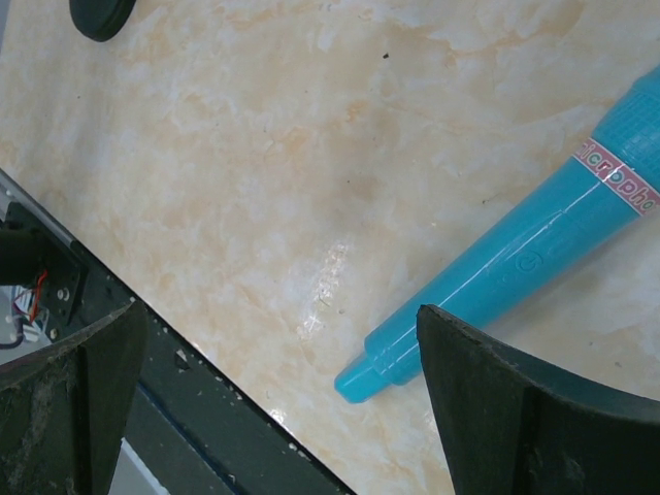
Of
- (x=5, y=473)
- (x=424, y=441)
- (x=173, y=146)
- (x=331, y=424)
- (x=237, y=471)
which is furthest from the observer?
(x=173, y=146)

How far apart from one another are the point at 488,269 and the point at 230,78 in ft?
0.788

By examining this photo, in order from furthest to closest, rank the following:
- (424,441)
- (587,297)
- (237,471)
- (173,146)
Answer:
(173,146)
(237,471)
(424,441)
(587,297)

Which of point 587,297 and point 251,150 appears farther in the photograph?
point 251,150

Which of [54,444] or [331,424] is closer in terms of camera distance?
[54,444]

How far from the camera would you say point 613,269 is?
204mm

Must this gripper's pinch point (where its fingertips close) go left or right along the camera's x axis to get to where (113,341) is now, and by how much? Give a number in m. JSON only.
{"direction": "left", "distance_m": 0.042}

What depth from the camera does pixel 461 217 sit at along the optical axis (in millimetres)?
240

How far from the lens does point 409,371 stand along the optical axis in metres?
0.226

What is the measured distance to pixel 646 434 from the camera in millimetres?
57

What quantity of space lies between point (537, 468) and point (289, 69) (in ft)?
0.929

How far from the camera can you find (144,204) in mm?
388

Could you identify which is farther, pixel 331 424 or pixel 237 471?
pixel 237 471

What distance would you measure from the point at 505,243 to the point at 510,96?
0.081 m

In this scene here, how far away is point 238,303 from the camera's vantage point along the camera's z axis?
0.324 m

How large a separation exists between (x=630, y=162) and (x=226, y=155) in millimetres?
254

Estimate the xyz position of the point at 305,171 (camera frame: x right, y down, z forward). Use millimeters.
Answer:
(-17, -50, 295)

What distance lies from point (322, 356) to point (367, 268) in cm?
6.4

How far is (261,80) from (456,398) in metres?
0.269

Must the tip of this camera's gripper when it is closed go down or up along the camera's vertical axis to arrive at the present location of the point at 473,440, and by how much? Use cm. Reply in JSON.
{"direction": "down", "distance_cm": 2.4}

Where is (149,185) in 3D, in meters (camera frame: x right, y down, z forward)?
(-0.162, -0.056, 0.386)

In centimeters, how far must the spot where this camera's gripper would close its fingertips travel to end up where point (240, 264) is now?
18.3

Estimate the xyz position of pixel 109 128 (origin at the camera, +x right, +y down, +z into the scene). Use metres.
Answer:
(-0.217, -0.118, 0.423)

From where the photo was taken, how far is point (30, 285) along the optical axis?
46.9 centimetres

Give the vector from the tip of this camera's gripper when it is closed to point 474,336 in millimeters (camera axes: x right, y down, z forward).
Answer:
(52, 1, -34)

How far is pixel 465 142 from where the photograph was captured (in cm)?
24.0

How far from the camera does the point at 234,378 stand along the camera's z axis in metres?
0.324
